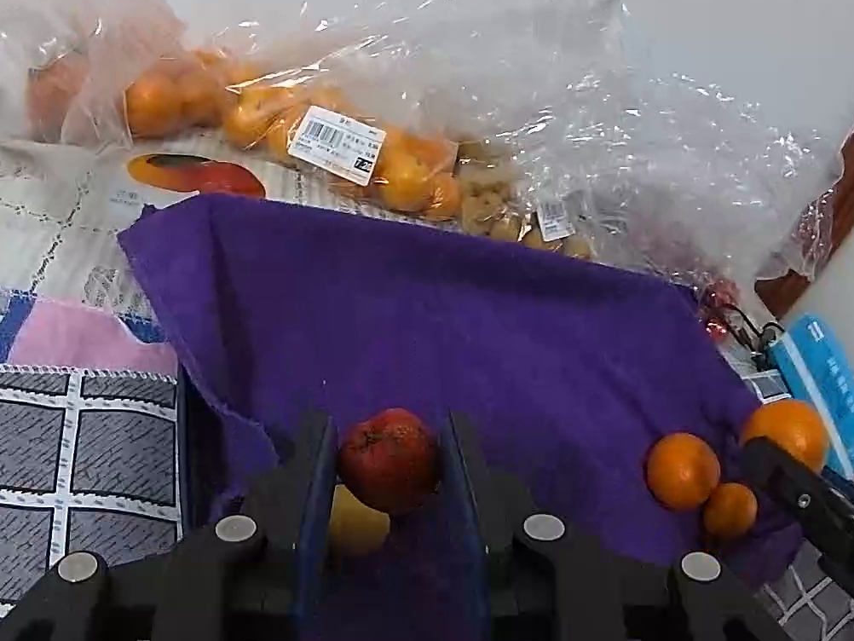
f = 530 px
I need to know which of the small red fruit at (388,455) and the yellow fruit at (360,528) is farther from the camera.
the yellow fruit
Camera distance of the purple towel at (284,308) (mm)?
226 millimeters
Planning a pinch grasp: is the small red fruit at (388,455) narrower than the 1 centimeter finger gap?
no
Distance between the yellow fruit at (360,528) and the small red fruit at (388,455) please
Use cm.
5.9 centimeters
